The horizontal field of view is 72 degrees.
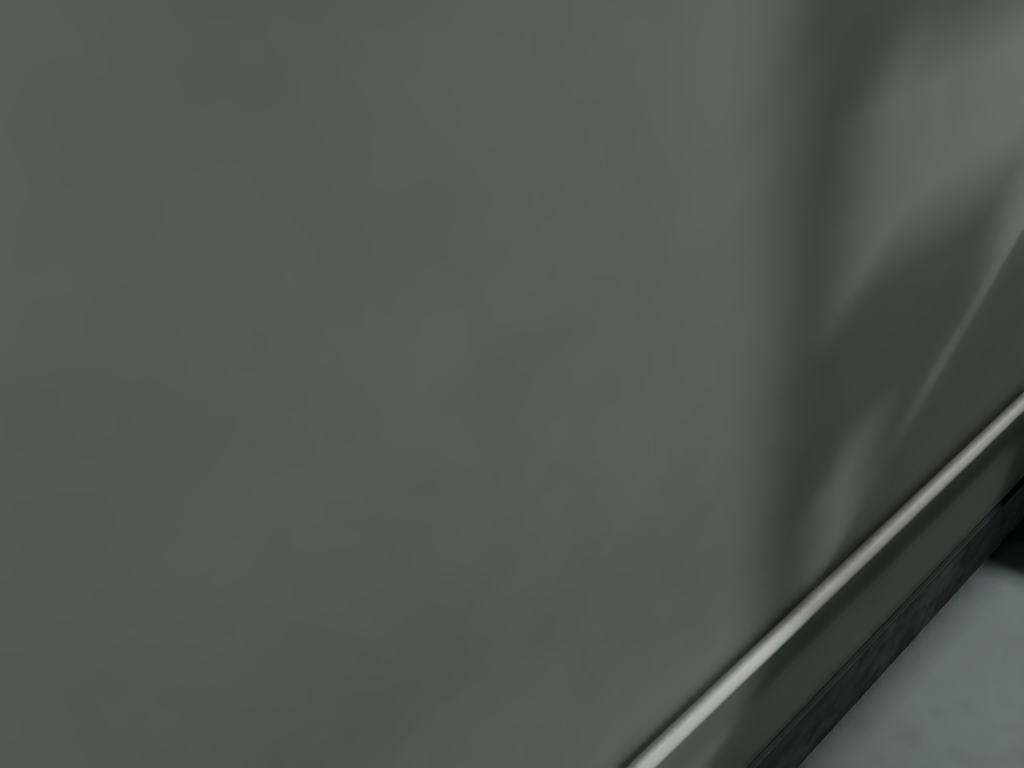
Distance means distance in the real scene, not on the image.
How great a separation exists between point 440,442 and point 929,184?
17.18 inches

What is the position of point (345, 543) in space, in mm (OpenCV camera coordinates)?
(-76, 72, 317)

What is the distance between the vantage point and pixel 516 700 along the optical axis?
1.483 feet

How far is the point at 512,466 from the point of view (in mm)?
365

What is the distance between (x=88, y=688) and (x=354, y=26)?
0.26m

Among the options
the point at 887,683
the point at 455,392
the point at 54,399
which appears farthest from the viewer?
the point at 887,683

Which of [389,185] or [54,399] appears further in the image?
[389,185]

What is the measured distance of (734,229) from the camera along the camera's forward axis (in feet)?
1.32

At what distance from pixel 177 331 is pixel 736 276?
0.31m

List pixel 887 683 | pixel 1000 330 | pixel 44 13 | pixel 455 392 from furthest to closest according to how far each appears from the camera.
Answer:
1. pixel 887 683
2. pixel 1000 330
3. pixel 455 392
4. pixel 44 13

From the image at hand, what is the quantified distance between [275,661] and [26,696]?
0.312ft

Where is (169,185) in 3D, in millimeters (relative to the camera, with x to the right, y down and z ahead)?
(-108, -62, 220)

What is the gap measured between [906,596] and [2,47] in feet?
3.46

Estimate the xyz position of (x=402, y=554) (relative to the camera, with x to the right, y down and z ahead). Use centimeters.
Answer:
(-5.3, 8.3, 34.2)

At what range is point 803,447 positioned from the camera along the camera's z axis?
22.29 inches

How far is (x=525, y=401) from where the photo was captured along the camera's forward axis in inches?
13.89

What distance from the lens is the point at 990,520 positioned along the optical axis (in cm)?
101.2

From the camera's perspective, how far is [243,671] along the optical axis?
0.31 metres

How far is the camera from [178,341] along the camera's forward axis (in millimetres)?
240

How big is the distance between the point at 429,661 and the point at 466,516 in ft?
0.30

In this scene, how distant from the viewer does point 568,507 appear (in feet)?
1.34

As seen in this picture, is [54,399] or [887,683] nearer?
[54,399]

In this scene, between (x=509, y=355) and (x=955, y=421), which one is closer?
(x=509, y=355)
